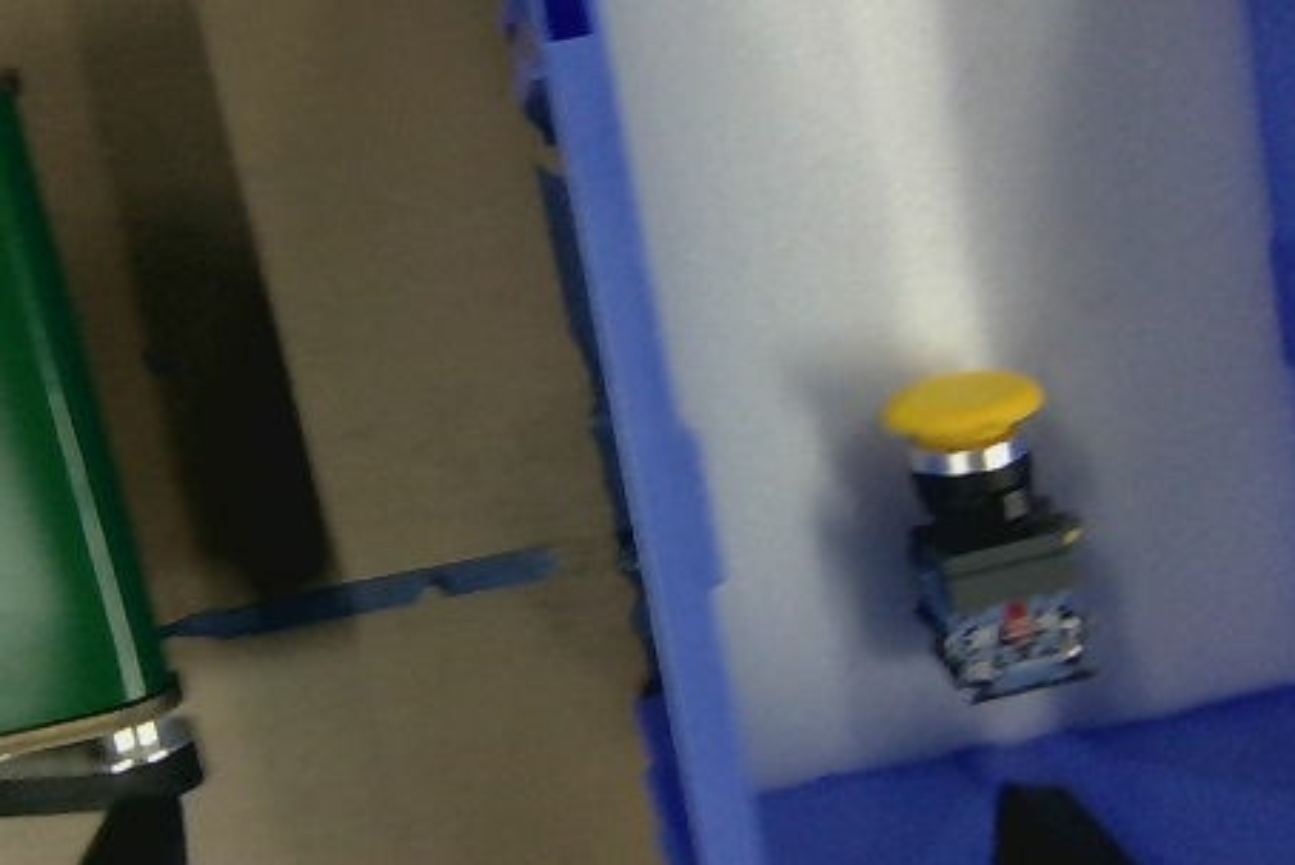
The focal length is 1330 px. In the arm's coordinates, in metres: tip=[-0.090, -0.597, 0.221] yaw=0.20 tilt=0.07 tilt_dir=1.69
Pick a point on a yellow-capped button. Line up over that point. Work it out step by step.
Yellow-capped button: pixel (956, 412)
Spot straight below the gripper: (524, 504)
Offset right in the image ≈ 0.107 m
Offset up in the image ≈ 0.030 m
Image right, in the arm's axes = (cos(yaw), sin(yaw)) = (cos(0.20), sin(0.20)) = (0.980, 0.199)
Image up, in the arm's axes = (-sin(yaw), cos(yaw)) = (-0.199, 0.980)
Move = offset right × image right + offset up × image up = 0.107 × (0.980, 0.199) + 0.030 × (-0.199, 0.980) = (0.099, 0.051) m
Target = tip + move = (-0.090, -0.597) + (0.099, 0.051) = (0.009, -0.546) m
Length of the move = √(0.099² + 0.051²) = 0.111 m
Already lined up (within 0.02 m)? 0.111 ≥ 0.02, so no
